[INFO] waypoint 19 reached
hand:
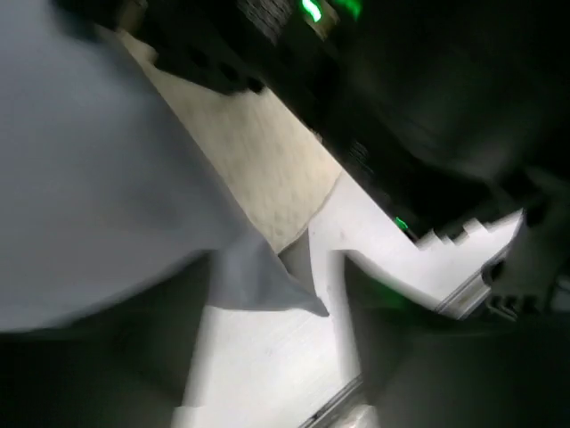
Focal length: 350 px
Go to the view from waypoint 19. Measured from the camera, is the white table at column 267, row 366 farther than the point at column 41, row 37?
Yes.
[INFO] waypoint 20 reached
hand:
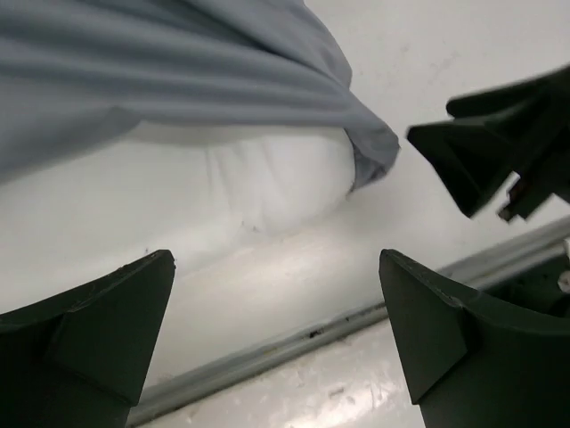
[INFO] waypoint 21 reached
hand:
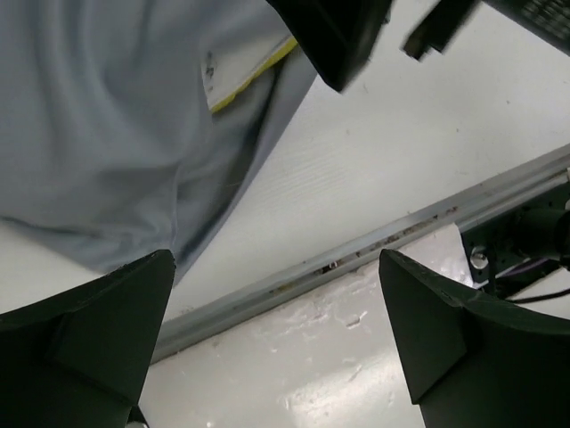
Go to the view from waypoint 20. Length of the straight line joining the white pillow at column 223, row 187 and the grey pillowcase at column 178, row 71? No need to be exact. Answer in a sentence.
Measured in 3D, the distance from the white pillow at column 223, row 187 to the grey pillowcase at column 178, row 71 is 10 centimetres.
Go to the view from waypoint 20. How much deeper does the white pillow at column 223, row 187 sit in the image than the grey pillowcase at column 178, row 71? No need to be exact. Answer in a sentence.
The distance from the camera to the white pillow at column 223, row 187 exceeds that to the grey pillowcase at column 178, row 71 by 5 centimetres.
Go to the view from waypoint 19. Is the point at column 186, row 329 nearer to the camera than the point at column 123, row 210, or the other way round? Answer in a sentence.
Comparing the point at column 123, row 210 with the point at column 186, row 329, the nearer to the camera is the point at column 186, row 329.
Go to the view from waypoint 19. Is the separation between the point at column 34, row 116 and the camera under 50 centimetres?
Yes.
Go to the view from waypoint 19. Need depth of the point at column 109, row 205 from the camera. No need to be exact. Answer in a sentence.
The distance from the camera to the point at column 109, row 205 comes out to 25 centimetres.
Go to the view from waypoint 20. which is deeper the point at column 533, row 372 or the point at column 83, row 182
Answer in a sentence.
Depth comparison of the point at column 533, row 372 and the point at column 83, row 182: the farther is the point at column 83, row 182.
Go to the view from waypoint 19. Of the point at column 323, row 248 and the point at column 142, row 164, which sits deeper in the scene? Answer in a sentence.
Of the pair the point at column 323, row 248 and the point at column 142, row 164, the one farther out is the point at column 323, row 248.
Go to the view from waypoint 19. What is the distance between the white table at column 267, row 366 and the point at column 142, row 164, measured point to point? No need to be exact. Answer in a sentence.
Measured in 3D, the distance from the white table at column 267, row 366 to the point at column 142, row 164 is 21 centimetres.
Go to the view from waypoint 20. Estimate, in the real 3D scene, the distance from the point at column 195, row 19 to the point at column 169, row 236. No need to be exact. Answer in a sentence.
A string stretched from the point at column 195, row 19 to the point at column 169, row 236 would measure 18 centimetres.
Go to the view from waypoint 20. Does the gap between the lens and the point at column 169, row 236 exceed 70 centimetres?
No.
